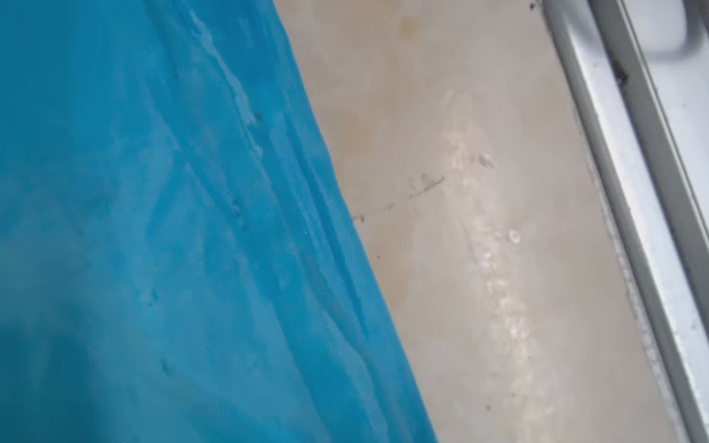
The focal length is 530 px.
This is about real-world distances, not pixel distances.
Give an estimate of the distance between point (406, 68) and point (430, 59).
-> 0.8 cm.
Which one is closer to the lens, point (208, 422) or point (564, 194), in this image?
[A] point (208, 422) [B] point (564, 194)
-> [A] point (208, 422)
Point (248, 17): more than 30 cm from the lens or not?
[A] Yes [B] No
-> [B] No
